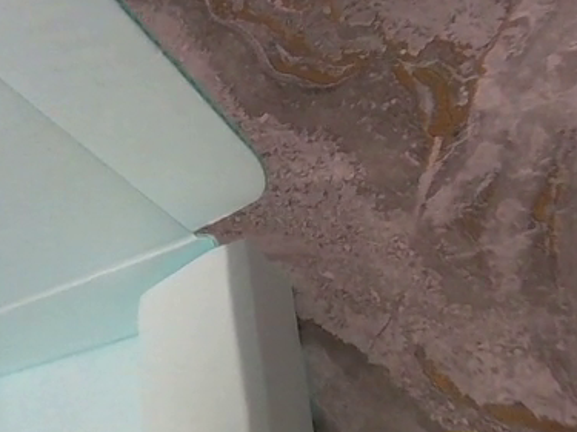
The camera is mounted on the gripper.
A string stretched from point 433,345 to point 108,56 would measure 10.5 centimetres.
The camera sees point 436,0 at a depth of 17.6 centimetres.
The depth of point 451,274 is 15.3 centimetres.
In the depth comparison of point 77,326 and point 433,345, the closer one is point 433,345.
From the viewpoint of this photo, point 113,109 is 9.6 centimetres away.
